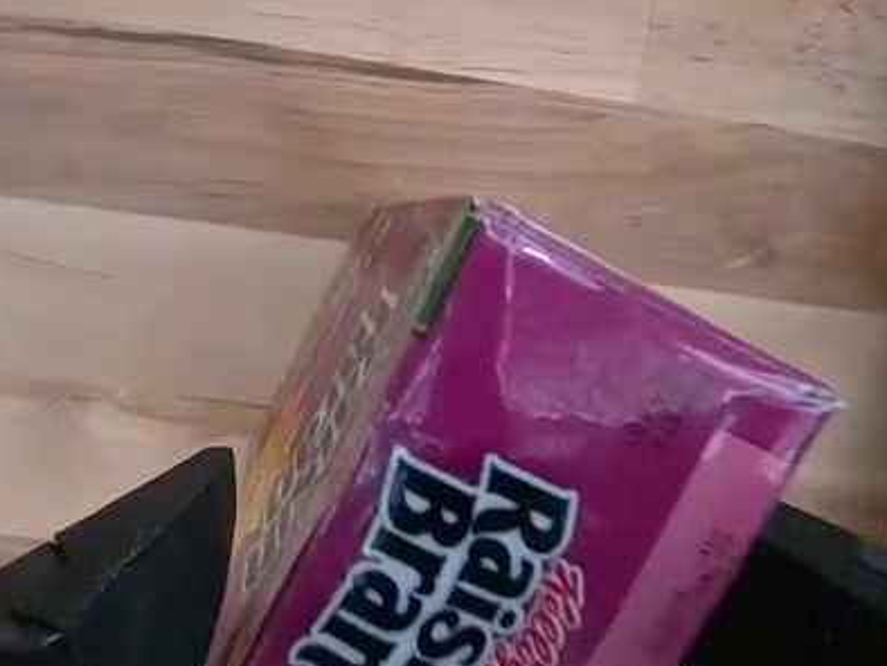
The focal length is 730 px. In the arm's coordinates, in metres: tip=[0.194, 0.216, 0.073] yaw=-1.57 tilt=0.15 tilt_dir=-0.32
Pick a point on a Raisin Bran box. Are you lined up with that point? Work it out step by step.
Raisin Bran box: pixel (530, 448)
Where the gripper would land: (437, 473)
Gap right in the picture ≈ 0.003 m
Gap up in the picture ≈ 0.018 m
Picture right, in the arm's axes = (cos(yaw), sin(yaw)) = (cos(-1.57), sin(-1.57)) = (0.001, -1.000)
Picture up, in the arm's axes = (-sin(yaw), cos(yaw)) = (1.000, 0.001)
Move = gap right × picture right + gap up × picture up = 0.003 × (0.001, -1.000) + 0.018 × (1.000, 0.001) = (0.018, -0.003) m
Goal = tip + move = (0.194, 0.216) + (0.018, -0.003) = (0.212, 0.213) m
Length of the move = √(0.018² + (-0.003)²) = 0.018 m
Lined up (within 0.02 m)? 0.018 < 0.02, so yes
